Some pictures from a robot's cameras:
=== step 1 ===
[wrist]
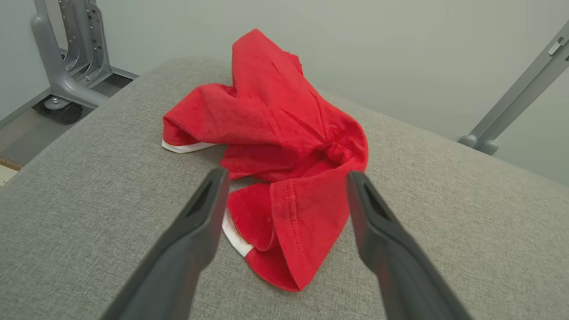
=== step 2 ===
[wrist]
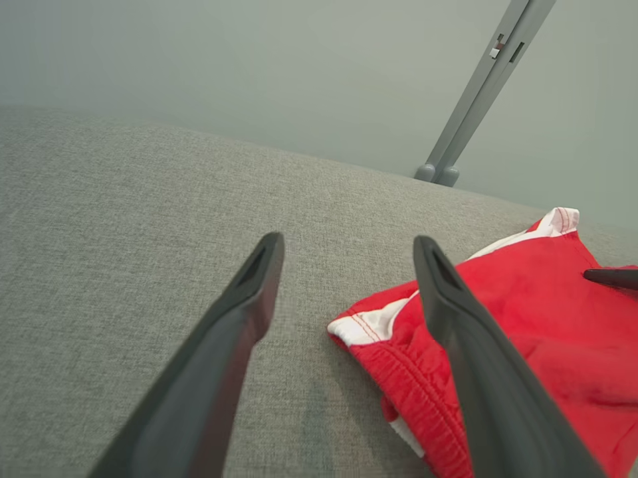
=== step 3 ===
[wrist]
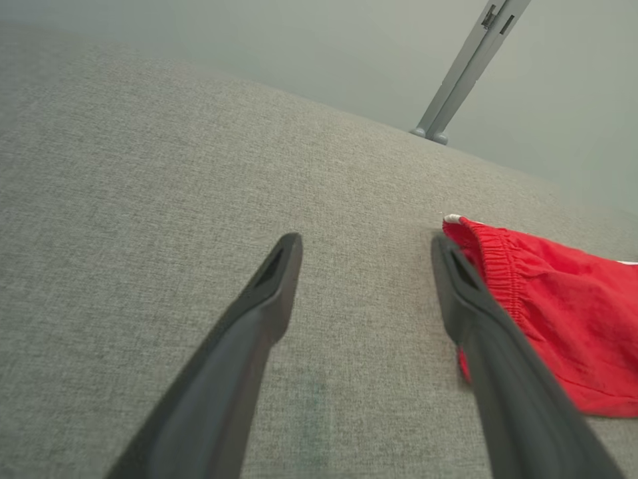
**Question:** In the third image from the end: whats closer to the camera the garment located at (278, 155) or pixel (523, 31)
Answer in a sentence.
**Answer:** The garment located at (278, 155) is the nearer one.

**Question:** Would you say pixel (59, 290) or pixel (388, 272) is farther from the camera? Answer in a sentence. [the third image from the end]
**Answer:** Pixel (59, 290) is deeper.

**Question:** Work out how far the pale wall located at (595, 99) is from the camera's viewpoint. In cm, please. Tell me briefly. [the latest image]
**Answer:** Roughly 62.9 cm.

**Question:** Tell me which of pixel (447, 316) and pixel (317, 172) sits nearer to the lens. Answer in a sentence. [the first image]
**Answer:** Pixel (447, 316) is nearer.

